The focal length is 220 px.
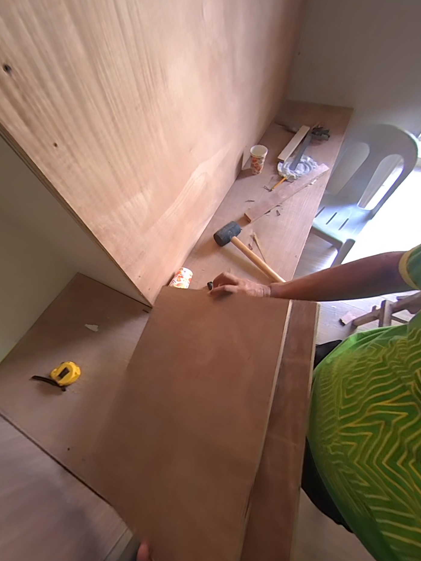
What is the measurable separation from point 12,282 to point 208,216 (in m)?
0.66

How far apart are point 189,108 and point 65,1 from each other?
0.30 meters

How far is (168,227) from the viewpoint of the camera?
61.9 cm

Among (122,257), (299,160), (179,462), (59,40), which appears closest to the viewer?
(59,40)

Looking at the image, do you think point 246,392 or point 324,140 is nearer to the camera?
point 246,392

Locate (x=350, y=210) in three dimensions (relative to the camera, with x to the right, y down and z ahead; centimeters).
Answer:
(82.4, -41.4, 131.4)

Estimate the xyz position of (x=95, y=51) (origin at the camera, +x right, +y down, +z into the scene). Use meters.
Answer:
(-0.150, -0.299, 0.281)

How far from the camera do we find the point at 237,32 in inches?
21.76

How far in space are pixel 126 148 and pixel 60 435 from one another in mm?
712

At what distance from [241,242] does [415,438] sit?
2.121ft

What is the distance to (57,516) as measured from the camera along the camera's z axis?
425 millimetres

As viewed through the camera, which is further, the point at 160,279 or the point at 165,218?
the point at 160,279

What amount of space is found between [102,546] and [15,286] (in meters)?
0.66

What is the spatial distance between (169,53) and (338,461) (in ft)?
2.32

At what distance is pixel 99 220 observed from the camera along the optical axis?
395 mm

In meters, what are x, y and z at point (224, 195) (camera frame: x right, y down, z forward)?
(0.057, -0.349, 0.899)

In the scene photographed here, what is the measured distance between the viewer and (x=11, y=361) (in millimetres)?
693

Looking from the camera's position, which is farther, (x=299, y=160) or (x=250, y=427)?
(x=299, y=160)

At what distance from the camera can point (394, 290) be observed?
41.7 cm

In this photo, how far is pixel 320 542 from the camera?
1.03 meters

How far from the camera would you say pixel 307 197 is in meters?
0.92

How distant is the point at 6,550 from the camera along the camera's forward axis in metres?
0.33

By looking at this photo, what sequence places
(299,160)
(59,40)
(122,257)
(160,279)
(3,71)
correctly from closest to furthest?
(3,71)
(59,40)
(122,257)
(160,279)
(299,160)
